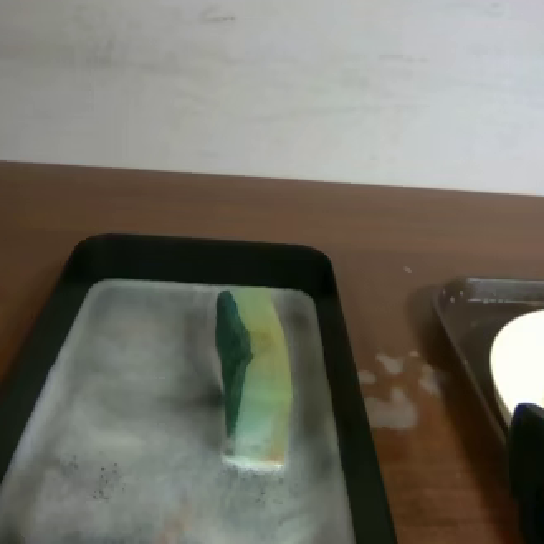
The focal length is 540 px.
the sponge located at x=250, y=336 width	3.8 cm
camera-to-sponge located at x=250, y=336 distance	29.8 cm
the sponge located at x=250, y=336 major axis length	10.3 cm
